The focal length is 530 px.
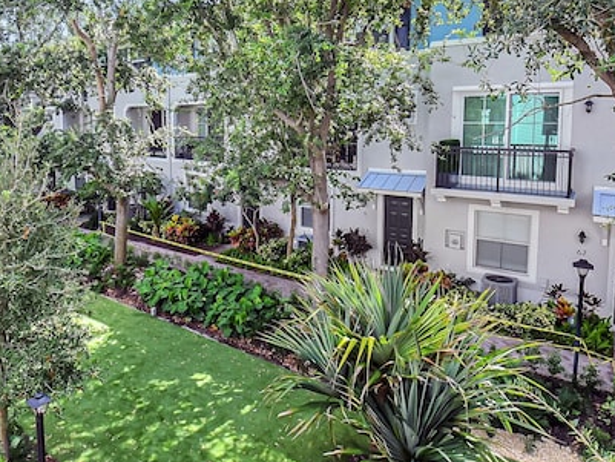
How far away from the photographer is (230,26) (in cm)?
972

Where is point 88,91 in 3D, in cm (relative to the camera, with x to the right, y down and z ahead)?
(-708, -450, 1630)

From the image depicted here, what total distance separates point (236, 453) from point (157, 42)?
8952 millimetres

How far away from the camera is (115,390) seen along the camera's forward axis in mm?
8637

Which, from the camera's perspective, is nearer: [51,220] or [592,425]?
[51,220]

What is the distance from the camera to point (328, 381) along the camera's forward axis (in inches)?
253

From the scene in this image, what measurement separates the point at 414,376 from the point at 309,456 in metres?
2.47

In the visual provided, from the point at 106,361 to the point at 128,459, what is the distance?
3162 millimetres

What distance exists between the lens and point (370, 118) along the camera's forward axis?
11.6 m

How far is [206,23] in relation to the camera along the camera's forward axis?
971 centimetres

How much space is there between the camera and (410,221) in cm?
1504

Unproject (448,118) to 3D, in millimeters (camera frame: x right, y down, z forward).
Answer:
(3500, -2839, 13818)

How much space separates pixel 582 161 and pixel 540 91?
1786mm

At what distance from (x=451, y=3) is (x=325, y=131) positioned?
11.5ft

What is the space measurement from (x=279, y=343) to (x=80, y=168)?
838 centimetres

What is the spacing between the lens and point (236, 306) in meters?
11.2

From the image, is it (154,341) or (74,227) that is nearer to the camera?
(74,227)

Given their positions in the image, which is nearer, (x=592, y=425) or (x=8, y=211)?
(x=8, y=211)

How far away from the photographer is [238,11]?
983 cm

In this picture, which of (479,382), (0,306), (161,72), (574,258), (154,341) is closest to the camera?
(0,306)

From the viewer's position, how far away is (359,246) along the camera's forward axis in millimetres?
15348

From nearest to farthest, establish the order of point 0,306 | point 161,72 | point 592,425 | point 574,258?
1. point 0,306
2. point 592,425
3. point 574,258
4. point 161,72

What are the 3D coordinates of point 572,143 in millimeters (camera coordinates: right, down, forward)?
(5766, -1953, 12444)
